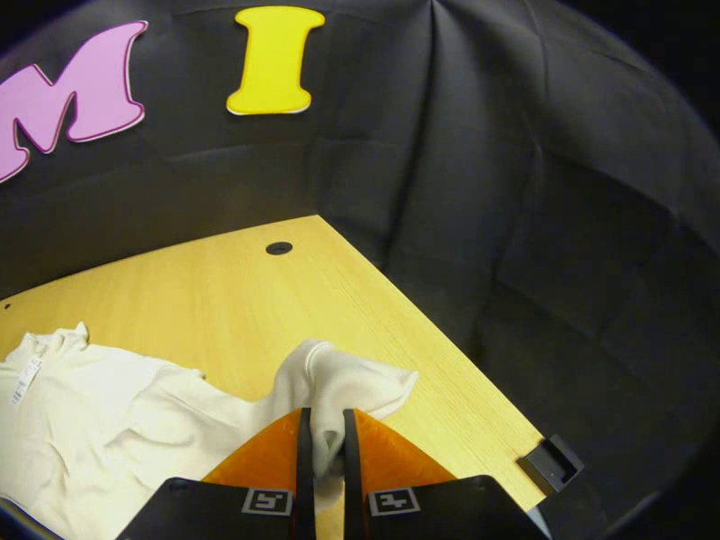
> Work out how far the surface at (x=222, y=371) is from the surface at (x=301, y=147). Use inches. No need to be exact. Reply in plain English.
It's about 20 inches.
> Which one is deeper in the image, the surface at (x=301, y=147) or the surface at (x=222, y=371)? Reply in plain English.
The farther one is the surface at (x=301, y=147).
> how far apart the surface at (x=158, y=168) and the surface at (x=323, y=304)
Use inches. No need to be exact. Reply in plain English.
I get 17 inches.
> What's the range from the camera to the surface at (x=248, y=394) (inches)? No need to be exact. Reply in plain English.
Estimated at 10 inches.
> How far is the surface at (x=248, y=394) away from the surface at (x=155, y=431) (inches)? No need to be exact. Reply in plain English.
Around 4 inches.
